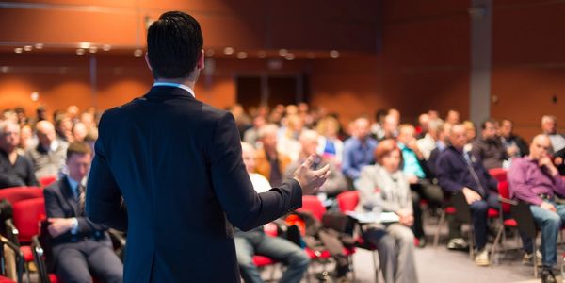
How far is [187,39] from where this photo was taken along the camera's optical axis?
1926mm

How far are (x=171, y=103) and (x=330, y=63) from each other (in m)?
16.2

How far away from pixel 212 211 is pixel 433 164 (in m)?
7.54

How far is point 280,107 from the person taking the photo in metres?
15.2

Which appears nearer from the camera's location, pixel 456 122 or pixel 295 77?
pixel 456 122

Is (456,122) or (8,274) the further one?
(456,122)

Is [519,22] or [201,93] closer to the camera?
[519,22]

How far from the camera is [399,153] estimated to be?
6.79 meters

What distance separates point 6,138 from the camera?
7246 millimetres

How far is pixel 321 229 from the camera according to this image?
6.32 meters

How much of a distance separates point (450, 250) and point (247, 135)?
385 centimetres

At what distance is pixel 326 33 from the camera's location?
1520cm

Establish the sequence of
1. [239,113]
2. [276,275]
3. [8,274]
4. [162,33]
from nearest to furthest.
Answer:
[162,33] < [8,274] < [276,275] < [239,113]

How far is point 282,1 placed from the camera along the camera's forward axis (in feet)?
48.1

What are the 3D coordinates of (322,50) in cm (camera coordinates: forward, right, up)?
(1530, 85, 193)

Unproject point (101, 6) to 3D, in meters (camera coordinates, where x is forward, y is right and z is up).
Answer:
(12.65, -3.18, 2.37)

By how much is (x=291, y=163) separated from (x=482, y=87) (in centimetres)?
702

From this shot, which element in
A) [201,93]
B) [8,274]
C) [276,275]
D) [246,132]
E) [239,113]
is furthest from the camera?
[201,93]

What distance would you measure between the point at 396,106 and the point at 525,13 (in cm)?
400

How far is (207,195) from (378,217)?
4.52 m

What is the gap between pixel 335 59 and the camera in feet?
58.3

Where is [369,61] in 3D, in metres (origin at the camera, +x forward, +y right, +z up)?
(16.50, 1.99, 1.82)

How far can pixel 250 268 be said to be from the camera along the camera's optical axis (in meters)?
5.53
